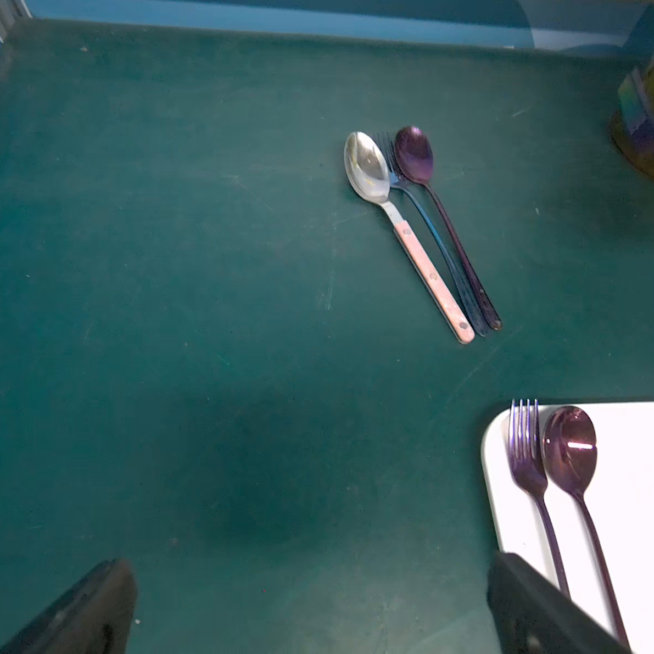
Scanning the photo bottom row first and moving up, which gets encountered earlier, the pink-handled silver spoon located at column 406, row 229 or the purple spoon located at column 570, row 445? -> the purple spoon
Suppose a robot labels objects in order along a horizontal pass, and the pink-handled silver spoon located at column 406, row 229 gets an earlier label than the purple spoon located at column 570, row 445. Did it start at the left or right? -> left
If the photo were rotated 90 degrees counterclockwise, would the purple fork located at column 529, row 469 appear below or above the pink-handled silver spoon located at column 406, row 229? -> above
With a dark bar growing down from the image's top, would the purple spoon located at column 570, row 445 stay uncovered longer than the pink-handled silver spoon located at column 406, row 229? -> yes
